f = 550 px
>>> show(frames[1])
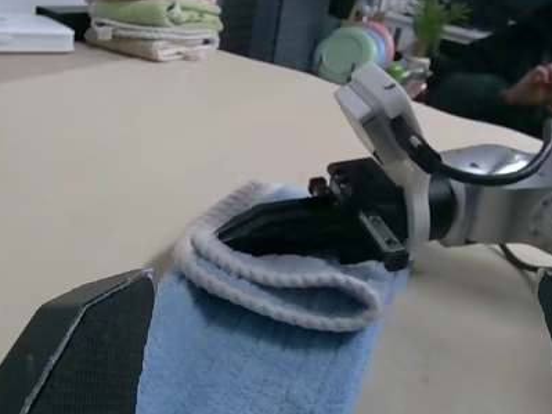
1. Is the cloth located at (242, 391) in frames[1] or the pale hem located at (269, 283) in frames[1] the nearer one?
the cloth
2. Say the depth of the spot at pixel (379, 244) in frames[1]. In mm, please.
about 276 millimeters
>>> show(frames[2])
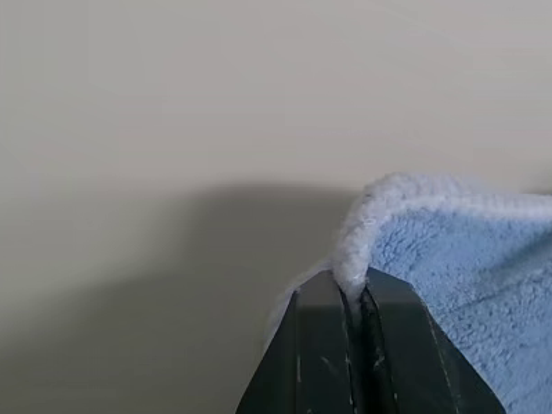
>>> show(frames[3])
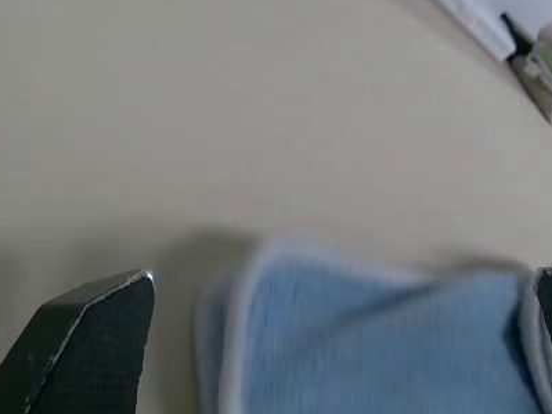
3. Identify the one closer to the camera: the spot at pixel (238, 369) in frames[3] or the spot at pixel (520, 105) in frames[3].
the spot at pixel (238, 369) in frames[3]
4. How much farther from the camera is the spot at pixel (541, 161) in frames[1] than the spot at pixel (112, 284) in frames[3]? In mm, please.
201 millimeters
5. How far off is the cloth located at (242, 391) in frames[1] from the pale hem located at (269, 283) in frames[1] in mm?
about 61 millimeters
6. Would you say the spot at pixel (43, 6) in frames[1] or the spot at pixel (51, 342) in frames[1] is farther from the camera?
the spot at pixel (43, 6) in frames[1]
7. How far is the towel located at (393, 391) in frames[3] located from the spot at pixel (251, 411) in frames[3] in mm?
about 61 millimeters
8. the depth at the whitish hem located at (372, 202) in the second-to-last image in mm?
about 102 millimeters
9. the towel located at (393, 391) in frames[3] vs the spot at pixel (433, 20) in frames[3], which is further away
the spot at pixel (433, 20) in frames[3]
